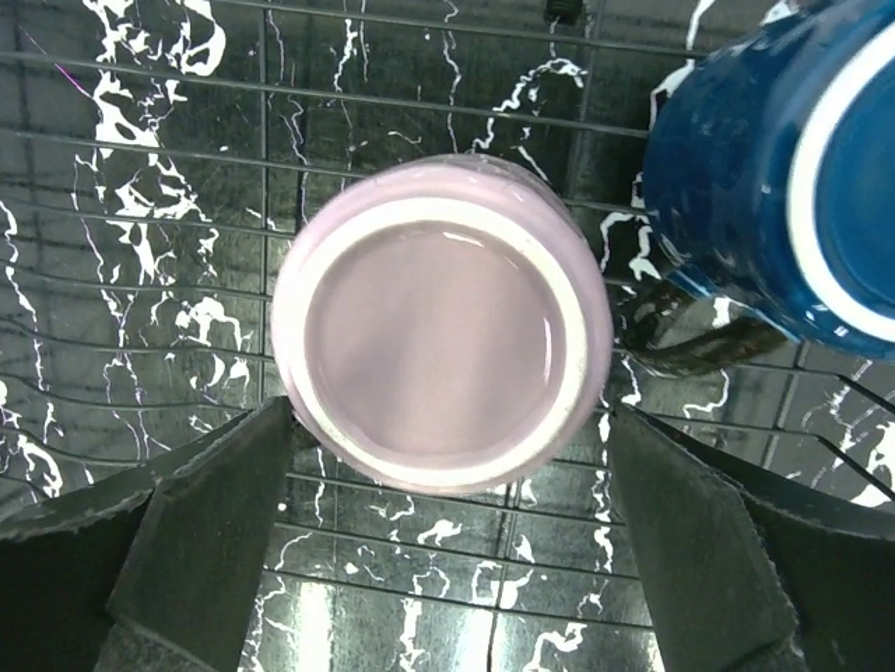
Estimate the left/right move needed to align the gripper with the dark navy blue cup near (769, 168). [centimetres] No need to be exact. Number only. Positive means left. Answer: -7
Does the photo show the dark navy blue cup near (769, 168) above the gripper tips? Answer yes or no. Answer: yes
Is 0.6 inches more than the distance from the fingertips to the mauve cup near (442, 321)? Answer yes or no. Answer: no
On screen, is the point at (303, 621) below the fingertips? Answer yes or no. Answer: yes
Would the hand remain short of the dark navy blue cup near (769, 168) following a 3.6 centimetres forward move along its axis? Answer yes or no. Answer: no
